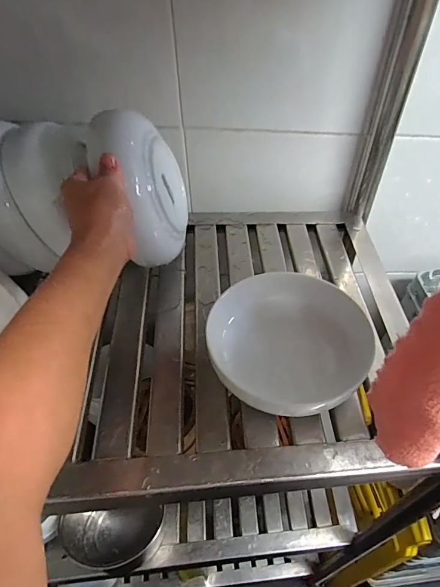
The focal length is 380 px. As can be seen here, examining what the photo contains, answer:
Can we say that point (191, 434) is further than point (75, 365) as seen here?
Yes

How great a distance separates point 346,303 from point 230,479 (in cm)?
25.6

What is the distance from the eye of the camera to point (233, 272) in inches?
23.58

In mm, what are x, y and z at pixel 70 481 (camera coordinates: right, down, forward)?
(-148, 189, 375)

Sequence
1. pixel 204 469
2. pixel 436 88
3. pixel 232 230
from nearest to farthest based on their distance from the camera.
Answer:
1. pixel 204 469
2. pixel 436 88
3. pixel 232 230

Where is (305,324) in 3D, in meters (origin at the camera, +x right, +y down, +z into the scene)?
(0.115, 0.043, 0.488)

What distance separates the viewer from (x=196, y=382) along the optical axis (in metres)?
0.46

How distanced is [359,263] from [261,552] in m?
0.60

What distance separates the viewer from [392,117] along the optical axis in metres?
0.58

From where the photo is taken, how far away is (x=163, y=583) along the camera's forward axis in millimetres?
987

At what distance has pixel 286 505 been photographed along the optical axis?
2.453 ft

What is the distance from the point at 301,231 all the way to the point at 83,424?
1.502 ft

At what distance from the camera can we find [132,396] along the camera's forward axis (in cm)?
44.9

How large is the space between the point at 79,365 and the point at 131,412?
13.3cm

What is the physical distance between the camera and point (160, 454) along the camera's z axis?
39.6cm

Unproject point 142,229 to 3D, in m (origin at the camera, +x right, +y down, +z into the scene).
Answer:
(-0.090, -0.074, 0.494)

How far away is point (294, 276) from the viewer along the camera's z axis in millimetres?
488

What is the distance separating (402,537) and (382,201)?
27.83 inches

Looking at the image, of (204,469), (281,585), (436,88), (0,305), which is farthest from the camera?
(281,585)

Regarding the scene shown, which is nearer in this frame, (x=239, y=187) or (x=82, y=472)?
(x=82, y=472)

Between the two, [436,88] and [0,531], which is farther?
[436,88]

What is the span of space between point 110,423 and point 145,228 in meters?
0.24

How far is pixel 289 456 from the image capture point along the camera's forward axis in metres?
0.38
